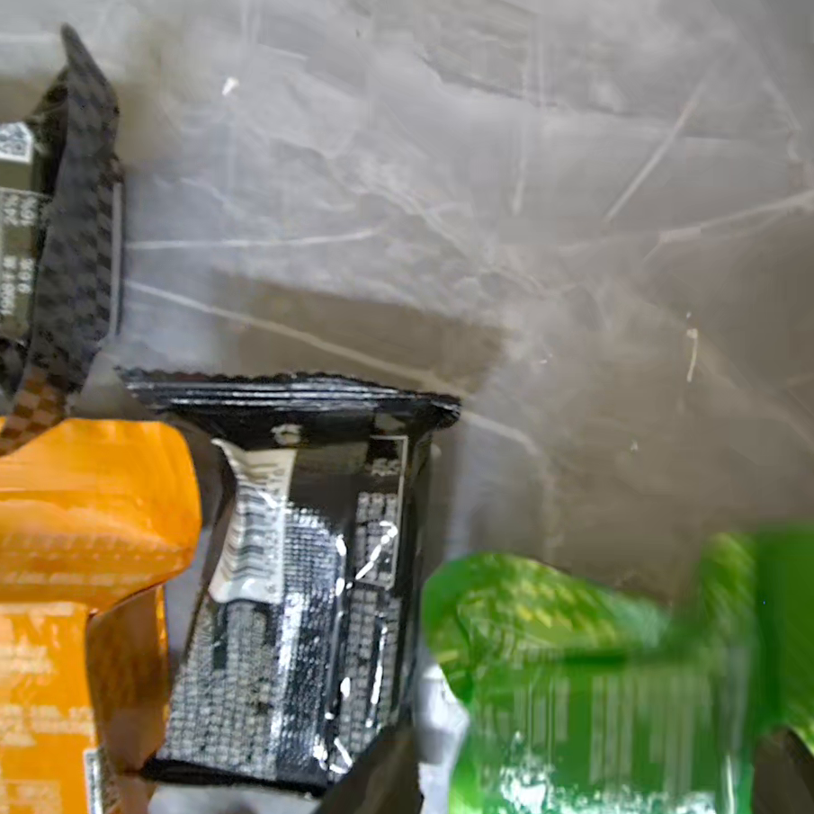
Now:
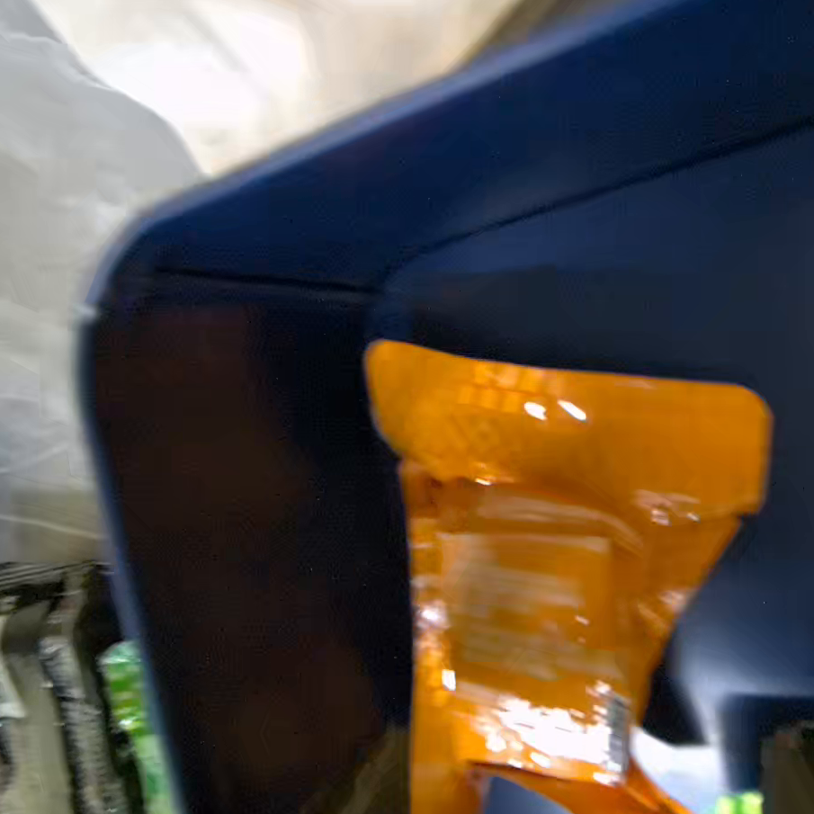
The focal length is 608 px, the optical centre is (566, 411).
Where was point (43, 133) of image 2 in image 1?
out of view
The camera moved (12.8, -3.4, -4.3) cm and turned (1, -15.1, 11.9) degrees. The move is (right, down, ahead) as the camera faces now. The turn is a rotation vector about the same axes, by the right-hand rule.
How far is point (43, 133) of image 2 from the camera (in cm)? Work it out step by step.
Same point in image 1: out of view, so can't triangulate
Depth ≈ 15.7 cm
